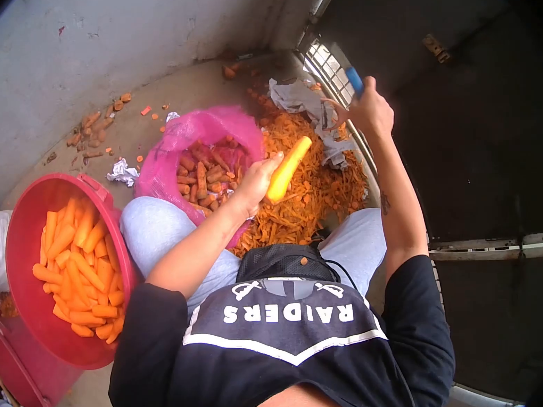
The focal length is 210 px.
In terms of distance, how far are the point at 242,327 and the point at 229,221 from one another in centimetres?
16.5

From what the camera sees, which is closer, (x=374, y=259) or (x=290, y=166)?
(x=290, y=166)

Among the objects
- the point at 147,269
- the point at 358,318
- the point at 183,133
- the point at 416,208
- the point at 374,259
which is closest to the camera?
the point at 358,318

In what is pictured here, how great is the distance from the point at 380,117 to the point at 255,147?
498 mm

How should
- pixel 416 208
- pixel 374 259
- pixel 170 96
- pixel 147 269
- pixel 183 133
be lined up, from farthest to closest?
pixel 170 96, pixel 183 133, pixel 374 259, pixel 147 269, pixel 416 208

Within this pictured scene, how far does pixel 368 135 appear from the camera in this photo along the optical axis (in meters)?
0.344

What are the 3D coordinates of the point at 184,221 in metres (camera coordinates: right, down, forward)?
(-0.169, 0.034, 0.389)

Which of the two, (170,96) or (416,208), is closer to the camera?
(416,208)

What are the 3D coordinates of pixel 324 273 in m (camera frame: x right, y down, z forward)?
(0.108, 0.140, 0.402)

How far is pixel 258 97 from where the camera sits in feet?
3.439

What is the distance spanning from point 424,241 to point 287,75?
1260mm

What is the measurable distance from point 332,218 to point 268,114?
0.619 m

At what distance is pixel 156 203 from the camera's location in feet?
1.155

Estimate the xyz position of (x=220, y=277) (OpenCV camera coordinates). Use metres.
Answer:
(-0.101, 0.146, 0.396)

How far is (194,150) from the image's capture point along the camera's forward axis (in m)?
0.859

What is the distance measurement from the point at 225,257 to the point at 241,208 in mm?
175

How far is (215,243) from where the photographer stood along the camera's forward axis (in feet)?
1.048

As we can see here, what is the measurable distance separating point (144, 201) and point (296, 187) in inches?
24.83

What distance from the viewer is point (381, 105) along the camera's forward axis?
1.055ft

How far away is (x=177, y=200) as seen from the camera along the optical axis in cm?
61.3

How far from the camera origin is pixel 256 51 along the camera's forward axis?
44.70 inches

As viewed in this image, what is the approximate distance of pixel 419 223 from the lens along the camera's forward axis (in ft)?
0.948

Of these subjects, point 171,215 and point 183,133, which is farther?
point 183,133
